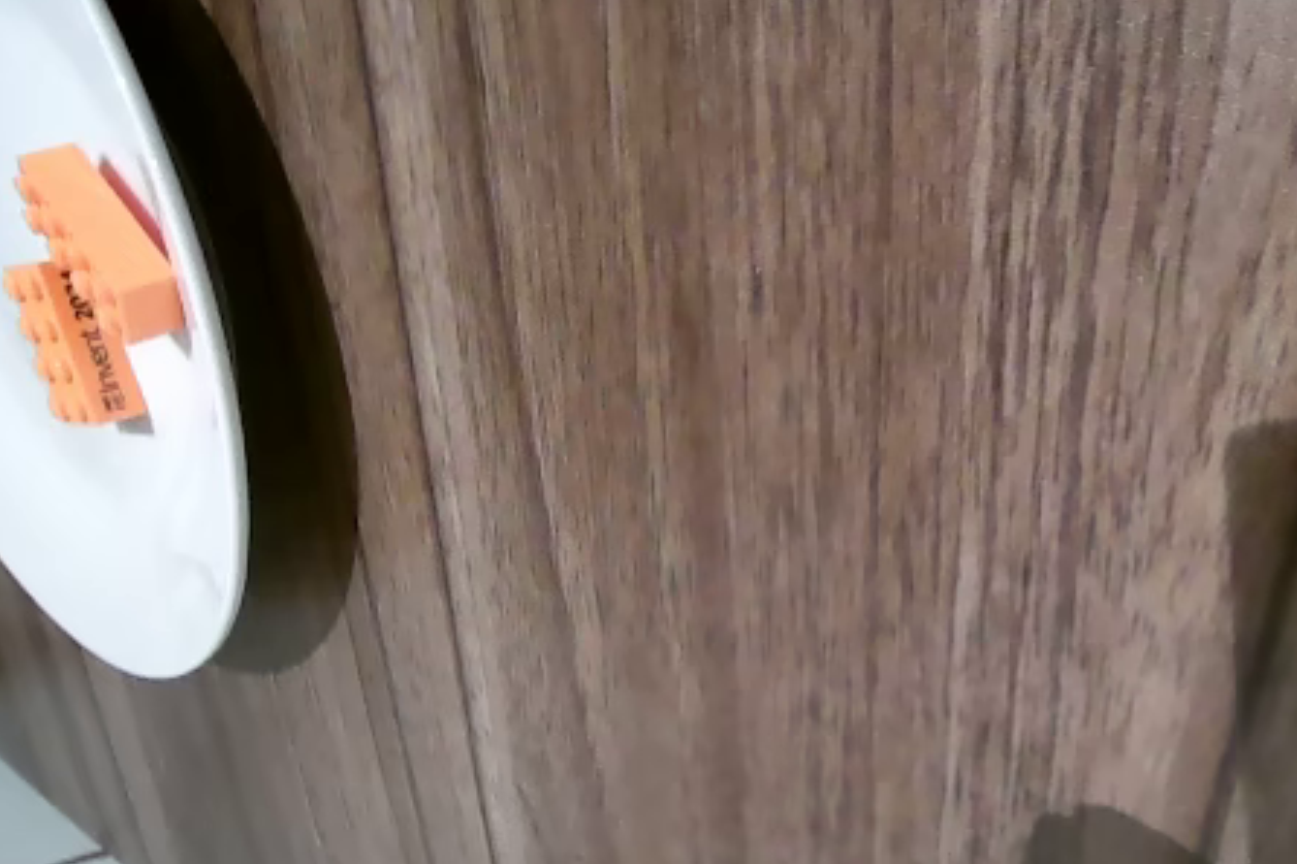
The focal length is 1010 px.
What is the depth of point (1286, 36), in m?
0.09
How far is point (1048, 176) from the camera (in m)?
0.11
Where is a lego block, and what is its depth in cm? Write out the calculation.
Location: (103, 248)
Endpoints: (35, 155), (163, 332)
Size in the image = √((163 - 35)² + (332 - 155)²) = 218 px
Physical size ≈ 4.1 cm
Distance from the camera = focal length × physical size / size in the image = 1010 × 4.1 / 218 = 19.0 cm
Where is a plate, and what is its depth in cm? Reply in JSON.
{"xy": [117, 525], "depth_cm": 25.2}
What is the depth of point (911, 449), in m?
0.13
